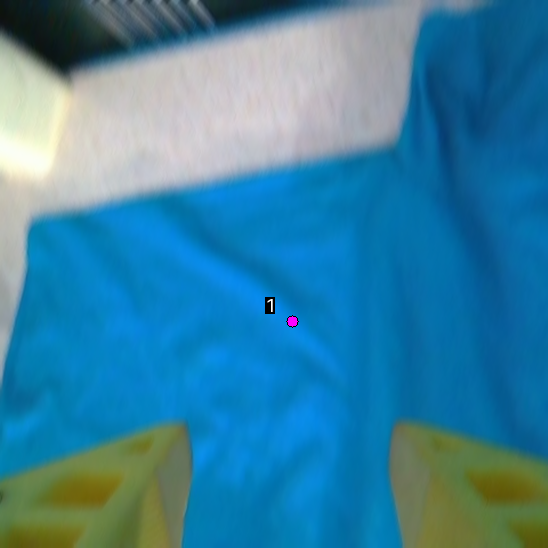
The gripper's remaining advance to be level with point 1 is 19.1 cm.
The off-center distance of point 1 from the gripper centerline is 0.5 cm to the right.
